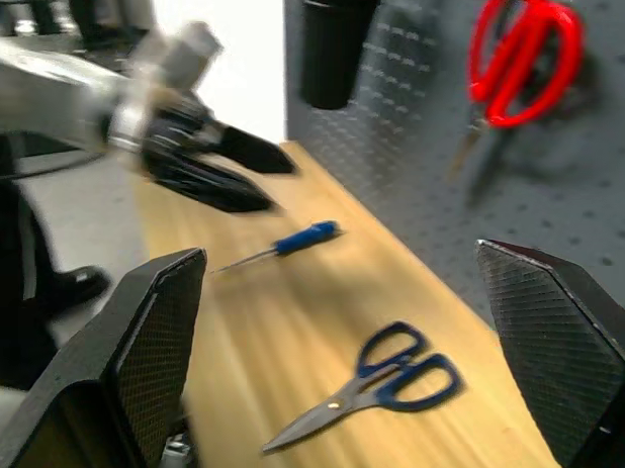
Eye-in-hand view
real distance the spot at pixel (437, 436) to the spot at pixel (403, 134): 30.3 centimetres
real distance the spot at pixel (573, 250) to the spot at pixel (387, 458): 20.3 centimetres
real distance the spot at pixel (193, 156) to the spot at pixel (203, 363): 18.8 centimetres
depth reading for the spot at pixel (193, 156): 28.6 centimetres
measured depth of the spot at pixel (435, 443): 29.9 centimetres
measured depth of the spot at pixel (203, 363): 35.6 centimetres
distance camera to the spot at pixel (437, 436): 30.3 centimetres
